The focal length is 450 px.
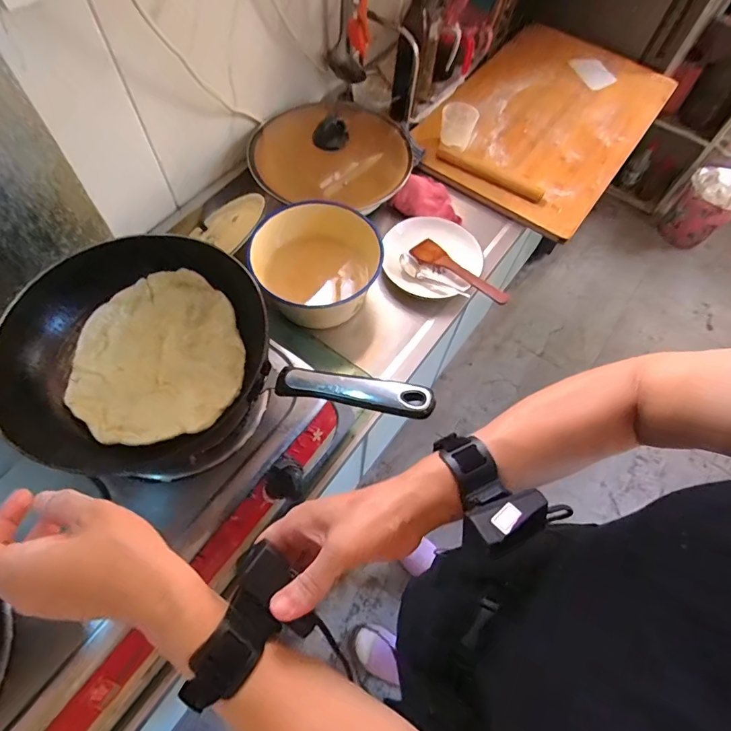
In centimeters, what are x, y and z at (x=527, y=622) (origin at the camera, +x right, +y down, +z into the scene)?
(13.2, 21.0, 36.3)

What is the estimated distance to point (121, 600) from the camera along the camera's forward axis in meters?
0.291

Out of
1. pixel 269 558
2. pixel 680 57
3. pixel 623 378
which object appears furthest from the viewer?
pixel 680 57

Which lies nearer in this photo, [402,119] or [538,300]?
[402,119]

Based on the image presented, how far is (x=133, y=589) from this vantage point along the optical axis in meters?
0.293

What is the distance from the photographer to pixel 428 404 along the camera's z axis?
0.446m

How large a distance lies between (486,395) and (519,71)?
1.102 meters

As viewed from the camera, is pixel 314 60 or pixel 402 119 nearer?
pixel 314 60

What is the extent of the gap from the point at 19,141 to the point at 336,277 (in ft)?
1.615

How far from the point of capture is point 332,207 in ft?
2.564

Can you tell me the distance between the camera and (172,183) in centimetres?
83.5

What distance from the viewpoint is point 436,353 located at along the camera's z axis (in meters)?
1.821

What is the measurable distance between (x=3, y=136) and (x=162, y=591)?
0.615 metres

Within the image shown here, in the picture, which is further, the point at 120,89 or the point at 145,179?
the point at 145,179

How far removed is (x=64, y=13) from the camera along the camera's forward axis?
21.32 inches

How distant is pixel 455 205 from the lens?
102.8 centimetres

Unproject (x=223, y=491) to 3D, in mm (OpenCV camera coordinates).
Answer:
(-195, 173, 610)

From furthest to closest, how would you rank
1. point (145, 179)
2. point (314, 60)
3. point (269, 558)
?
point (314, 60) → point (145, 179) → point (269, 558)

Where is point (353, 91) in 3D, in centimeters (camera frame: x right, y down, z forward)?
(-3.0, -65.9, 106.9)

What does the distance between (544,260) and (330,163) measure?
4.700 feet

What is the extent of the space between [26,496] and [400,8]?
1.020 metres

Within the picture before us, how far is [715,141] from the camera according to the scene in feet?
6.417

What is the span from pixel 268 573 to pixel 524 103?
4.430ft
